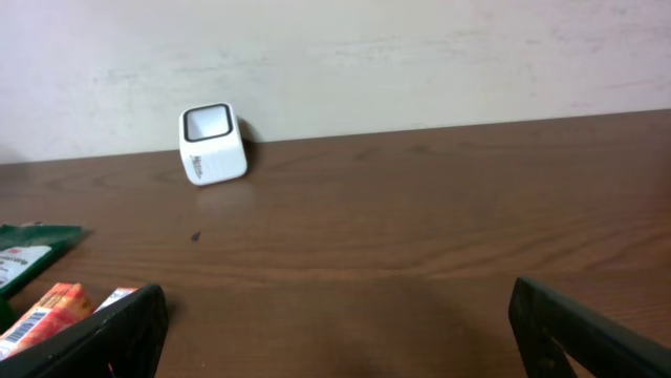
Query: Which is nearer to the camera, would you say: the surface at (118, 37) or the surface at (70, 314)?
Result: surface at (70, 314)
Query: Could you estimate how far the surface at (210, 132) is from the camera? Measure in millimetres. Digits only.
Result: 503
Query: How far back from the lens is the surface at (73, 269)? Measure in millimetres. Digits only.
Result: 374
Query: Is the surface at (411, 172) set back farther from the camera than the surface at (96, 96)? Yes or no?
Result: No.
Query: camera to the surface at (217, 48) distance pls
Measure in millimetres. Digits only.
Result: 541
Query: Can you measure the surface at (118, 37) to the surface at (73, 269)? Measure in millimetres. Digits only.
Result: 374
